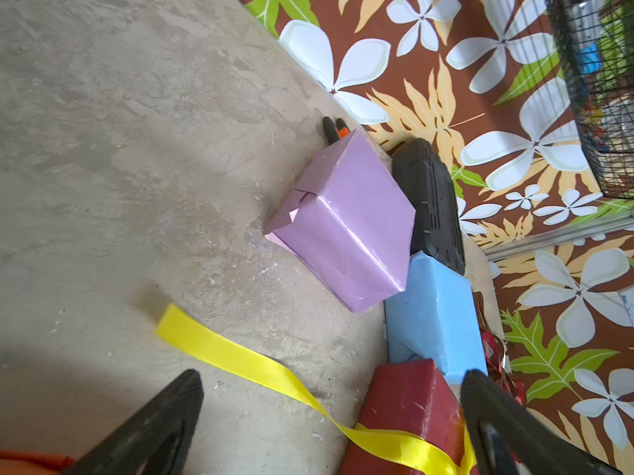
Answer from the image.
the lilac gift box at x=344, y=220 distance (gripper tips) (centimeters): 15.4
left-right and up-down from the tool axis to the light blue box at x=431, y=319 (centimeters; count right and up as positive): (11.4, -14.0)
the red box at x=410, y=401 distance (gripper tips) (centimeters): 20.7
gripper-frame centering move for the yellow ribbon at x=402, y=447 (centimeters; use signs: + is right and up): (5.4, -15.5)
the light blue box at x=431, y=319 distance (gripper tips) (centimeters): 25.4
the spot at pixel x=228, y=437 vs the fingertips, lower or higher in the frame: lower
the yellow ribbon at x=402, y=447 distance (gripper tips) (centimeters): 17.4
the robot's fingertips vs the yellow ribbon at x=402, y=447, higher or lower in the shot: higher
